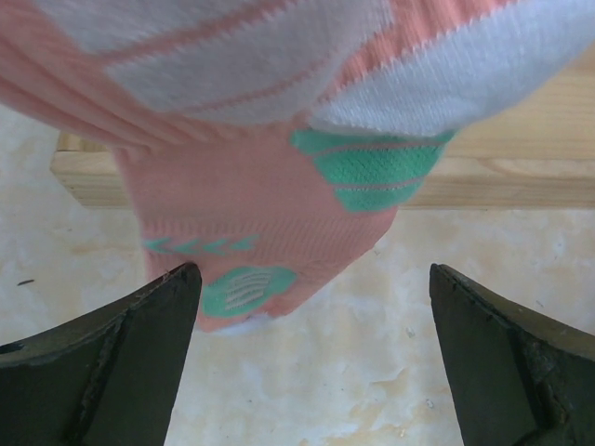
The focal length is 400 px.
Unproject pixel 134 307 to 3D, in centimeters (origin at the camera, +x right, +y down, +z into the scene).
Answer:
(-4.0, 2.1, 10.0)

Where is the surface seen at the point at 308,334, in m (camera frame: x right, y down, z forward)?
(0.008, 0.076, 0.274)

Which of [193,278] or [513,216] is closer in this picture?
[193,278]

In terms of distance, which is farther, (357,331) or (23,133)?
(23,133)

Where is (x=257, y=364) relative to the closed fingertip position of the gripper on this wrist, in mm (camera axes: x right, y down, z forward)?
(-32, 74, 115)

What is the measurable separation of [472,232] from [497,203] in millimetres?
31

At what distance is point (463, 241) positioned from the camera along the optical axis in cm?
30.9

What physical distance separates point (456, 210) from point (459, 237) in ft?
0.075

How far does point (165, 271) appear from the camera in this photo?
14.9cm

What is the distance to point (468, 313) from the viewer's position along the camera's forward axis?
10.9cm

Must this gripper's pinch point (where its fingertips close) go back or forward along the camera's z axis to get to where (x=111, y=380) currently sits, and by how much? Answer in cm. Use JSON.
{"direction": "back", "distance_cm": 6.4}

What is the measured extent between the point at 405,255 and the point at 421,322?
0.165 ft

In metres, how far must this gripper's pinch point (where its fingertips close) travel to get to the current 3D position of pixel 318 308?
0.138

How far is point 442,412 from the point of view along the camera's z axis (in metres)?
0.260

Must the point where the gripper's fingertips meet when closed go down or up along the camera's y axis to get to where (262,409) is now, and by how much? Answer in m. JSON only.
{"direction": "down", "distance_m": 0.099}

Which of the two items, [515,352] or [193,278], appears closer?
[515,352]

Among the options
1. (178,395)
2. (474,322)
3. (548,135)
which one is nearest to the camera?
(474,322)

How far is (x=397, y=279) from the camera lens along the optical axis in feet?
0.963

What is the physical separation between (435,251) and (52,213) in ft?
0.932

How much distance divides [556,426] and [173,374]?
99mm

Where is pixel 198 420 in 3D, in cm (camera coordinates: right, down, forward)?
(-6.1, 12.2, 25.0)

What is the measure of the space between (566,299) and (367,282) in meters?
0.155

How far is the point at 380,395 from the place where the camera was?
0.262 meters

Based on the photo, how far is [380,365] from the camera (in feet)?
0.884

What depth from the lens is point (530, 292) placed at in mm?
297

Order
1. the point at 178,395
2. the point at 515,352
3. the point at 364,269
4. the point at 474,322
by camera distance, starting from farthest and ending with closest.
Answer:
the point at 364,269 > the point at 178,395 > the point at 474,322 > the point at 515,352

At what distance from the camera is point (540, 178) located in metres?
0.281
